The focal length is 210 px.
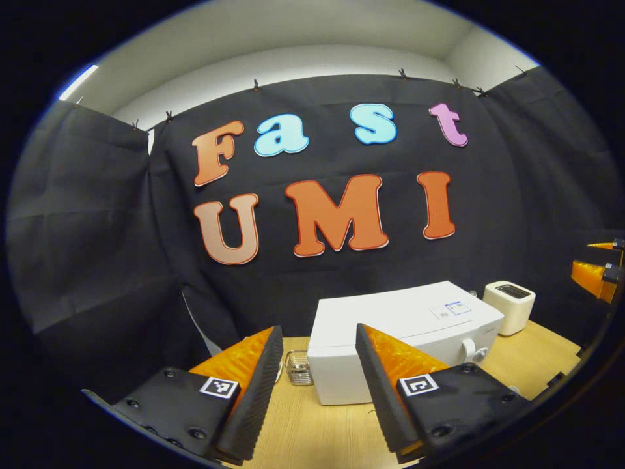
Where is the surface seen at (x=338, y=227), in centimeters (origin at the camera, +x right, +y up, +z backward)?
(9.7, 3.2, -77.9)

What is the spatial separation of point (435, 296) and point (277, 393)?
0.534 metres

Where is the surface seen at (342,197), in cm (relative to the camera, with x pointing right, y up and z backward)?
(11.4, 15.8, -76.9)

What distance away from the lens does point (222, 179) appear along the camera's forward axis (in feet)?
2.646

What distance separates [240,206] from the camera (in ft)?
2.633

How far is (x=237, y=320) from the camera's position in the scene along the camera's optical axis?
91.5 centimetres

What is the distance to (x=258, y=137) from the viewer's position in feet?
2.582

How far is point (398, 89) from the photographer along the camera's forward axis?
2.335ft

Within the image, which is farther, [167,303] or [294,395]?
[167,303]

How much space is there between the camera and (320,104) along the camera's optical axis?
75.9 cm

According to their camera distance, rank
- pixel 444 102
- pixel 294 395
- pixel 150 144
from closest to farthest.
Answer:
pixel 294 395, pixel 444 102, pixel 150 144

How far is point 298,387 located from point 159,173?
3.851 feet

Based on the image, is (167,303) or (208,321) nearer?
(167,303)

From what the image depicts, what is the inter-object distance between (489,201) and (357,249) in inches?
28.47

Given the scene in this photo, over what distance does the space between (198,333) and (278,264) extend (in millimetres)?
686

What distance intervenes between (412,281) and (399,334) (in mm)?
508

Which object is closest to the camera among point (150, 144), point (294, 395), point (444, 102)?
point (294, 395)

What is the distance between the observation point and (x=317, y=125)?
0.767 metres

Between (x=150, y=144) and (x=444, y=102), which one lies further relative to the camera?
(x=150, y=144)

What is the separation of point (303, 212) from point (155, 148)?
93.0 centimetres

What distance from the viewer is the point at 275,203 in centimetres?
79.2

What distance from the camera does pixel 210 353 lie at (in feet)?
3.040

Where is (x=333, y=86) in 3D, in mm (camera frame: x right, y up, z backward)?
(99, 803, -749)
